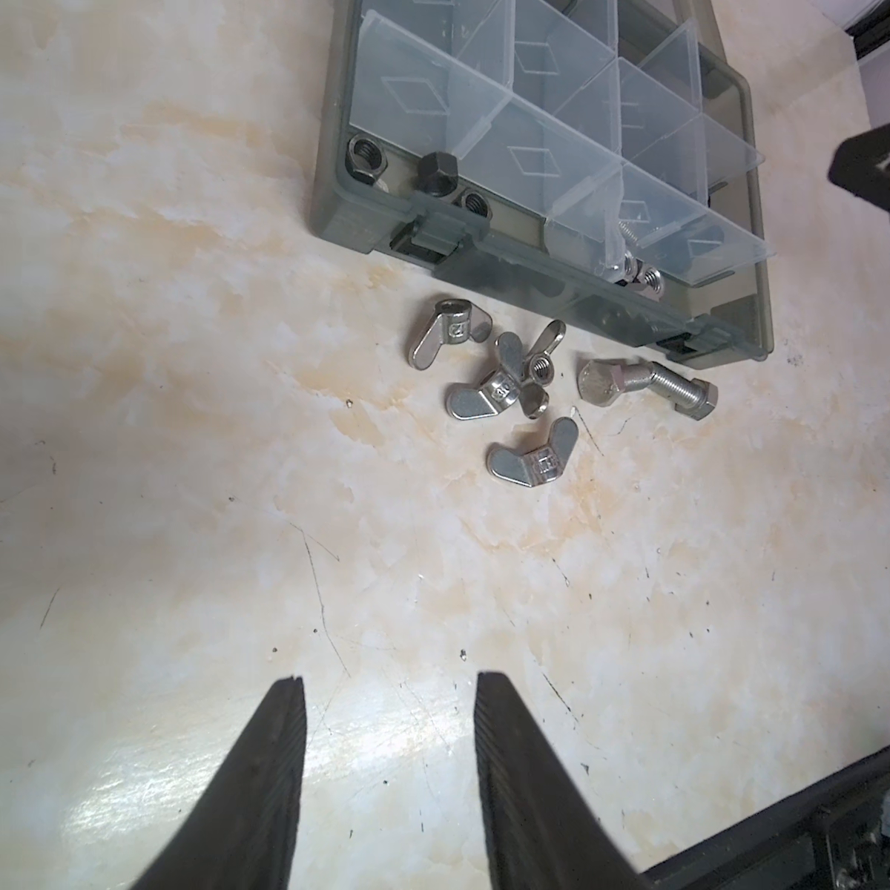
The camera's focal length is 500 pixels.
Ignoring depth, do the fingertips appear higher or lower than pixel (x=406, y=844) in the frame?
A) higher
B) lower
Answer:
A)
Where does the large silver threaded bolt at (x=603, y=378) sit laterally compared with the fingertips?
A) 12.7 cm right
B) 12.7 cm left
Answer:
A)
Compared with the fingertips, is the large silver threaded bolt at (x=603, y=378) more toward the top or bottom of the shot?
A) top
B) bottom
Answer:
A)
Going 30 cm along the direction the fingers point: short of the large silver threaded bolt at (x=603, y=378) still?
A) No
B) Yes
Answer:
A)
